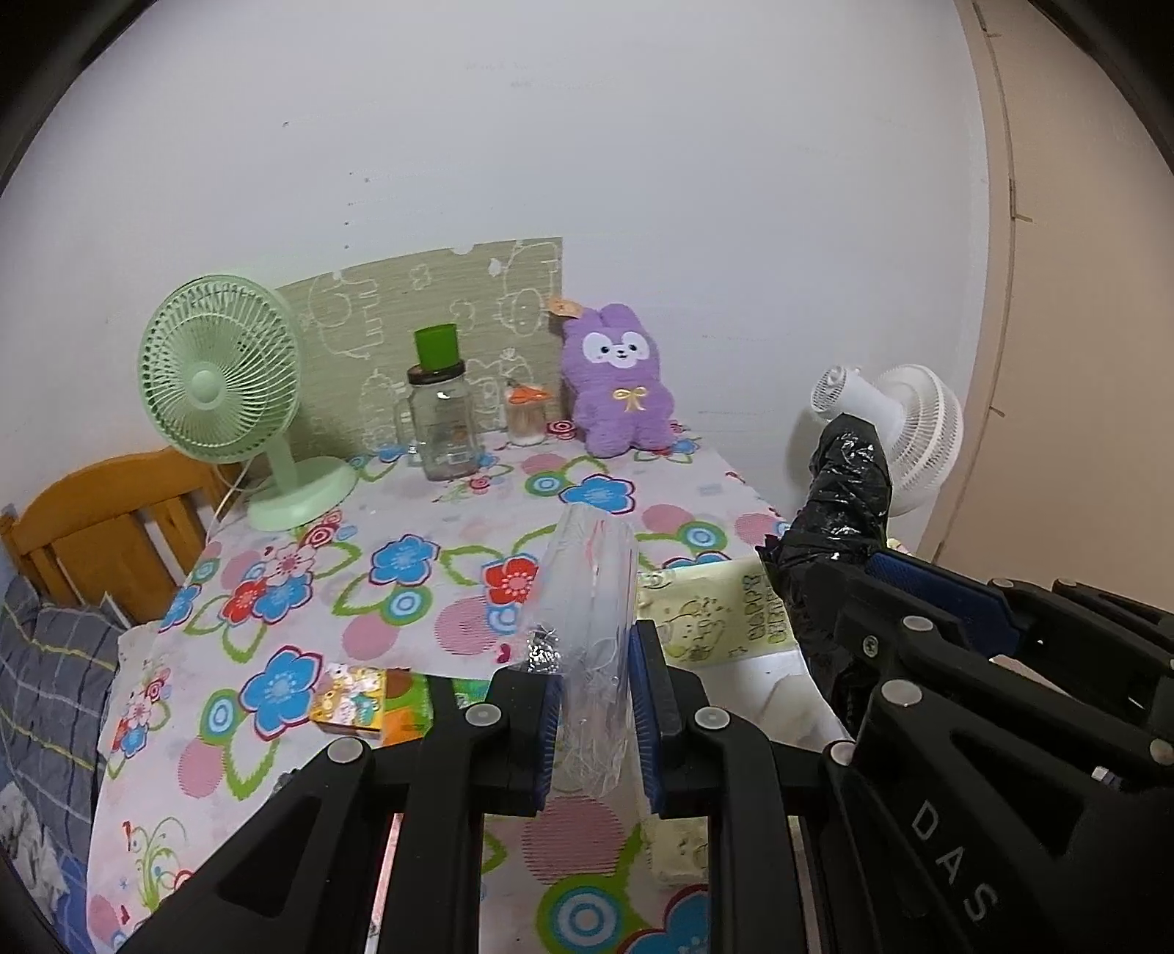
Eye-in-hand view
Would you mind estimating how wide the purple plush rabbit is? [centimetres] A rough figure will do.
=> 14
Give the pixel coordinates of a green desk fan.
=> (228, 397)
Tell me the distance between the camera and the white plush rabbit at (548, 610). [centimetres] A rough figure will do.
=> no white plush rabbit in view
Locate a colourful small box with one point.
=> (353, 698)
